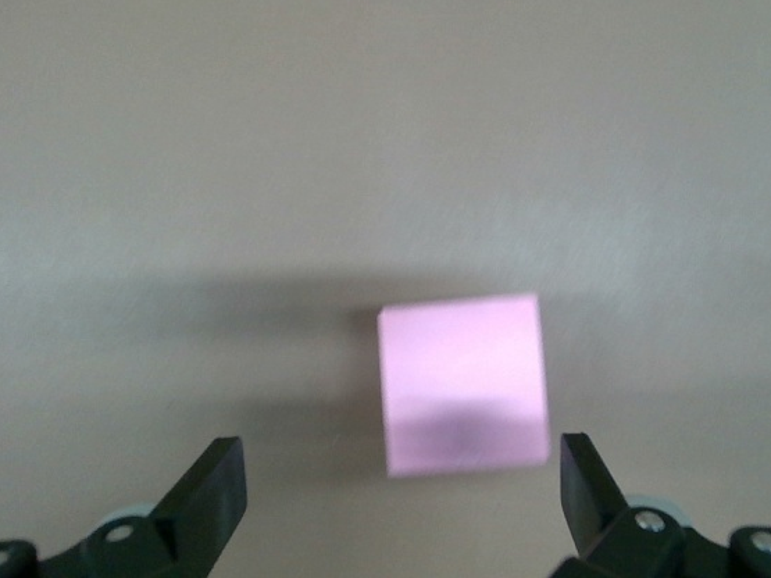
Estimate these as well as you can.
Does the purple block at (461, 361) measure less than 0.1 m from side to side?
Yes
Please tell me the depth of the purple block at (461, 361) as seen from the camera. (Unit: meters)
0.201
